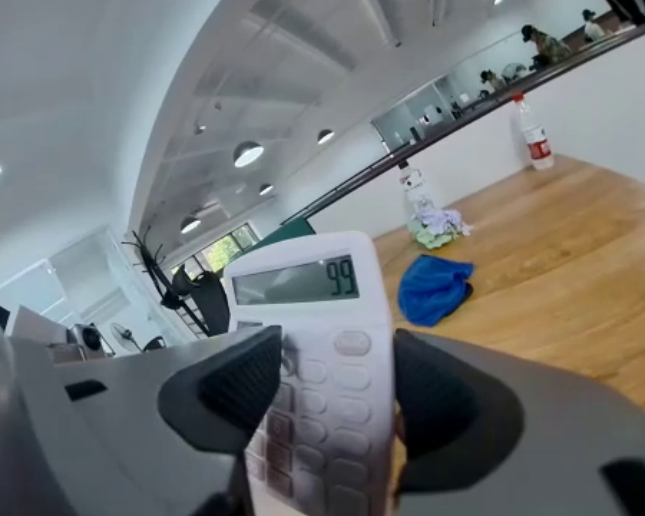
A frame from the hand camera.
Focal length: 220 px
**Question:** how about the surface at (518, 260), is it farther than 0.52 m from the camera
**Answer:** no

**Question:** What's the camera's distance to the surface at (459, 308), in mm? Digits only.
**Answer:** 315

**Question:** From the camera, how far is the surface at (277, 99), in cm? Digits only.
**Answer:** 406.3

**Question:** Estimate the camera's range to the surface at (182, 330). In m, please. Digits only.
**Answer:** 2.926

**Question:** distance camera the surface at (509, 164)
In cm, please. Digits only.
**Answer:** 49.8

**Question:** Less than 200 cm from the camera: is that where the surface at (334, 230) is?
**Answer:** yes

